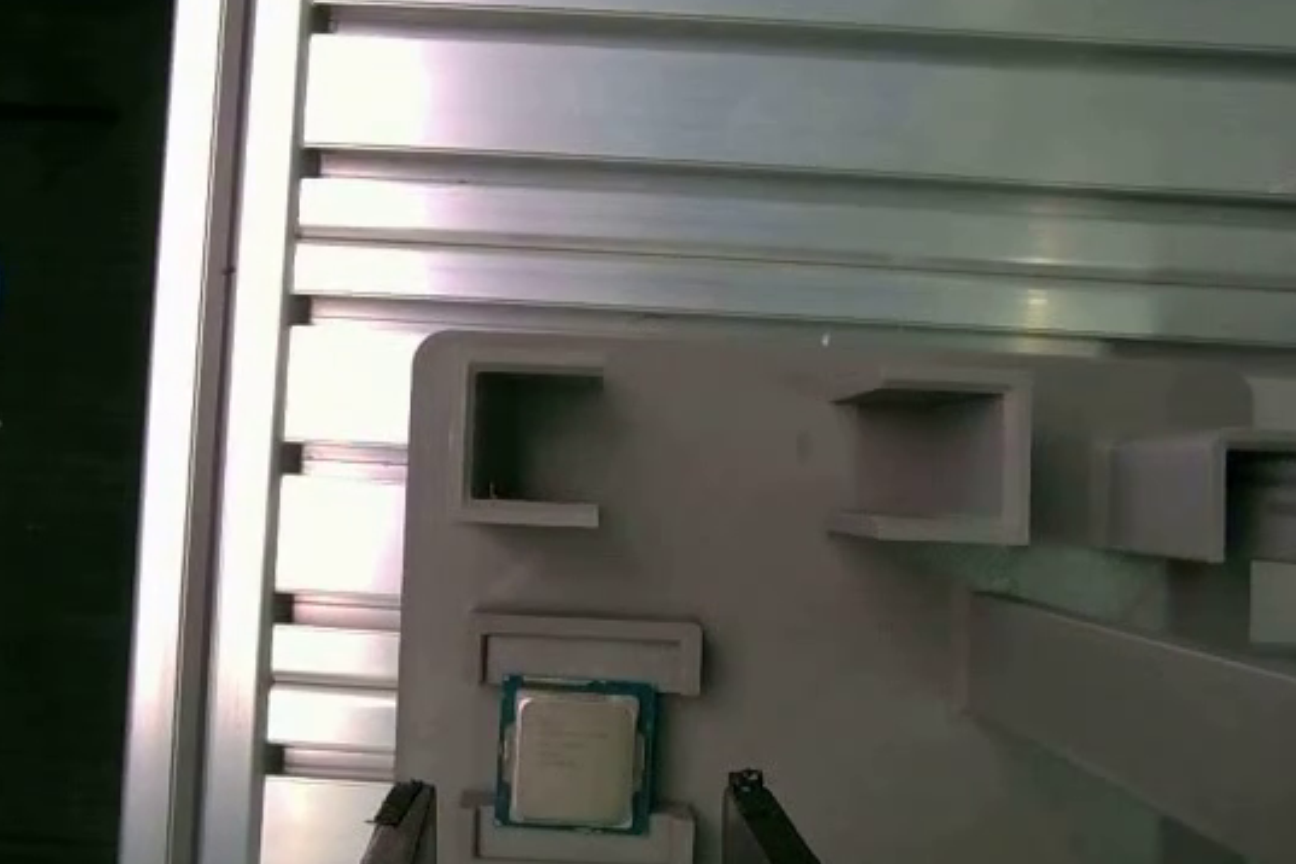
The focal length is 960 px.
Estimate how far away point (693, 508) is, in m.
0.24
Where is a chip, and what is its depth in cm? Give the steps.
Position in the image: (578, 742)
Edge pixels: (501, 748), (653, 759)
Apparent size = √((653 − 501)² + (759 − 748)²) = 152 px
Actual size ≈ 3.7 cm
Depth = focal length × actual size ÷ apparent size = 960 × 3.7 ÷ 152 = 23.4 cm
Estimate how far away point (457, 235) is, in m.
0.26
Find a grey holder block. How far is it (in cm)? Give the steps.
Position in the image: (517, 645)
Edge pixels: (480, 649), (702, 658)
Apparent size = √((702 − 480)² + (658 − 649)²) = 222 px
Actual size ≈ 5.4 cm
Depth = focal length × actual size ÷ apparent size = 960 × 5.4 ÷ 222 = 23.4 cm
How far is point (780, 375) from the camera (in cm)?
24.6
